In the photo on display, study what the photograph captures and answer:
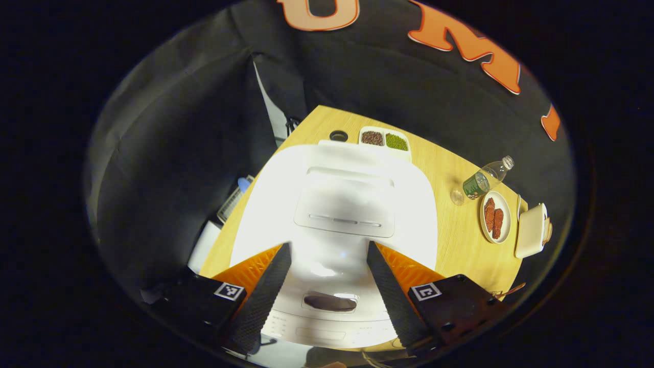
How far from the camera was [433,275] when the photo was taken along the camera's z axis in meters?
0.078

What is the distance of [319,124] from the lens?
55.1cm

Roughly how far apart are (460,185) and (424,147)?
0.192m

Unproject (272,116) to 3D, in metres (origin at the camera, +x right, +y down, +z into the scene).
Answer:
(-0.342, -0.494, 0.905)

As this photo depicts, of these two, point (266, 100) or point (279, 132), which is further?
point (279, 132)

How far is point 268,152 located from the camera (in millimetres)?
1088

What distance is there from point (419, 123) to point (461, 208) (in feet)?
1.178

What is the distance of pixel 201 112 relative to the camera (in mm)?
441

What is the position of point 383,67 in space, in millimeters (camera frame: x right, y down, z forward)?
(182, -424, 361)

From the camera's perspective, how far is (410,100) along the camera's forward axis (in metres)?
0.422

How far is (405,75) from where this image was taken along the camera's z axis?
1.130 ft

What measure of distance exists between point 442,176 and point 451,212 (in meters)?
0.133

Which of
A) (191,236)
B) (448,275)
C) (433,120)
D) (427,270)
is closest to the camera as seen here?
(427,270)

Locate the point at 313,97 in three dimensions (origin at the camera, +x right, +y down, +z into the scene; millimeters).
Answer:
(-62, -482, 682)

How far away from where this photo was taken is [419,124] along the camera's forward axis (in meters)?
0.481

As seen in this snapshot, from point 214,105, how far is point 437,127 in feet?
2.865

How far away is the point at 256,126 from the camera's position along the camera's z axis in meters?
0.831

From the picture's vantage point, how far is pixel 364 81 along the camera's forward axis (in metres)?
0.455

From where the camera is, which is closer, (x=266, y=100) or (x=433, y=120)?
(x=433, y=120)

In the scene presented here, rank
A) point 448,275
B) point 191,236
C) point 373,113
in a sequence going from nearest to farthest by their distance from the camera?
point 448,275
point 373,113
point 191,236

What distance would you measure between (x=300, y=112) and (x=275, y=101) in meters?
0.169

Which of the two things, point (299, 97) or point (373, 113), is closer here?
point (373, 113)

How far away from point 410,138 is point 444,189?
238mm
